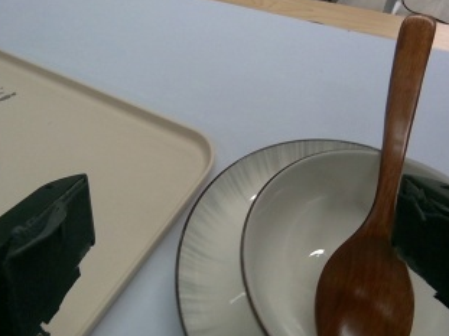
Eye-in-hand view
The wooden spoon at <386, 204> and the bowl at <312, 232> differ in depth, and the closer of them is the wooden spoon.
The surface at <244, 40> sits 36.7 cm from the camera.
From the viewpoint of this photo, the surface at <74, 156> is 26.9 cm away.
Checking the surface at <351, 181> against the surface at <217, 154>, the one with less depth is the surface at <351, 181>.
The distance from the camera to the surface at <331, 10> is 43.6 cm.
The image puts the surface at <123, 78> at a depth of 33.7 cm.
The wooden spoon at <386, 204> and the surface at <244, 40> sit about 27.6 cm from each other.
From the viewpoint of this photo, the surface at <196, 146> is 26.5 cm away.
